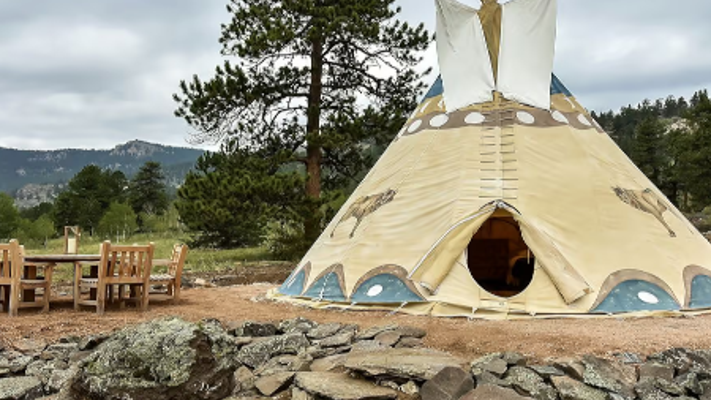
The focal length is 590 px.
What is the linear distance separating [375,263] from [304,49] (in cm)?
1025

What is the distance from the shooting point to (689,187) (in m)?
42.2

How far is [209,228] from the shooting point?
17.0m

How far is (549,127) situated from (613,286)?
109 inches

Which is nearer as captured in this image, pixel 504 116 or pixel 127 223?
pixel 504 116

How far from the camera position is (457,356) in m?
4.32

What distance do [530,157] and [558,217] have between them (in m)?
1.06

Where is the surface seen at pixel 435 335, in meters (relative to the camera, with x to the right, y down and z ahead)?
(0.71, 1.21, 5.19)

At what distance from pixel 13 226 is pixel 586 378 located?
134 feet

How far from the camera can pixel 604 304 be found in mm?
6547

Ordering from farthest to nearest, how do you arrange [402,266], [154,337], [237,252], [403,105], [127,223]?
[127,223] > [237,252] > [403,105] > [402,266] > [154,337]

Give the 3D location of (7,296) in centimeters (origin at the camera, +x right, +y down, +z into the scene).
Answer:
(-422, 117, 700)

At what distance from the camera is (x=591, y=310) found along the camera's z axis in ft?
21.3

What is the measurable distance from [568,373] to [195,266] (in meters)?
13.8

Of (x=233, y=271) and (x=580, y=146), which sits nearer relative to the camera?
(x=580, y=146)

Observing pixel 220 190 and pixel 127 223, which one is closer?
pixel 220 190

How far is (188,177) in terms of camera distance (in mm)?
14761

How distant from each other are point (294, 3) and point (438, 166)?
827 centimetres

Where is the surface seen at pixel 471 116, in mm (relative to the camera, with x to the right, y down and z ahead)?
(1720, -1234, 8869)

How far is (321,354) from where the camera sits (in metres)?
4.61

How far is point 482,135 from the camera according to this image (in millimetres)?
8510

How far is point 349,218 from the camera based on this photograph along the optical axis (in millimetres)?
8732

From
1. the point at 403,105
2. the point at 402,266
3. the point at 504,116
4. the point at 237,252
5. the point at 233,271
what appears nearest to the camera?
the point at 402,266
